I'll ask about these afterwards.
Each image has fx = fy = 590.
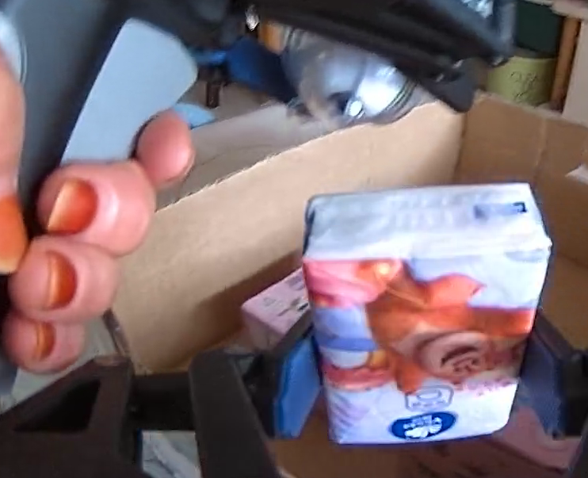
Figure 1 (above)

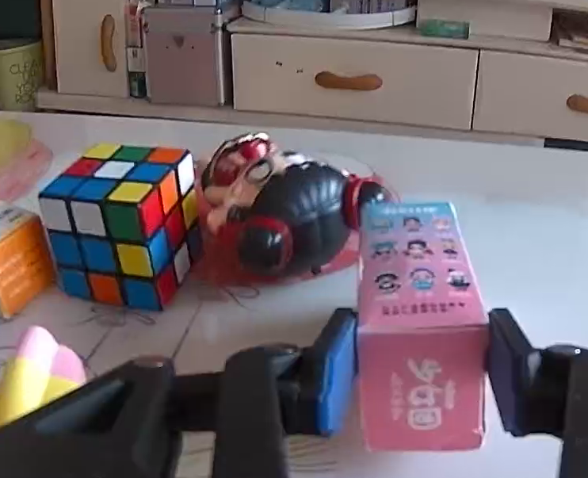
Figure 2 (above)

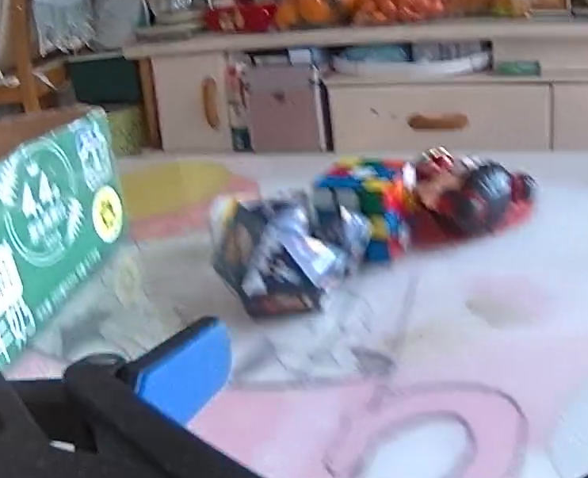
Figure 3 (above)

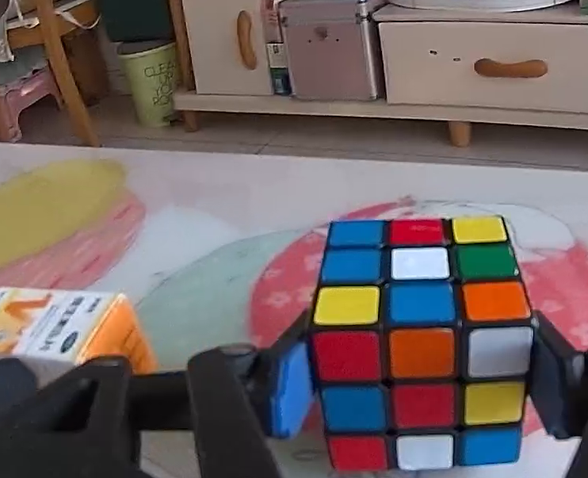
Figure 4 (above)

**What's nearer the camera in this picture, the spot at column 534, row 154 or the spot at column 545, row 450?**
The spot at column 545, row 450

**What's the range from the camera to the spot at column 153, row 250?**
277mm

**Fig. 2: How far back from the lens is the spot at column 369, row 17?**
1134mm

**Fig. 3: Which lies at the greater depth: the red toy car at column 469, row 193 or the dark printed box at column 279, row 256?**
The red toy car

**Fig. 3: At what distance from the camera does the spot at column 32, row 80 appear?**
1572mm

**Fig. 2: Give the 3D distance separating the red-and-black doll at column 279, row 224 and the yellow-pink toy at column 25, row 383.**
104mm

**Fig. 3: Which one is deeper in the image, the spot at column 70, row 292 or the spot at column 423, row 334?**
The spot at column 70, row 292

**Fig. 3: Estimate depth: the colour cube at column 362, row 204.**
348mm

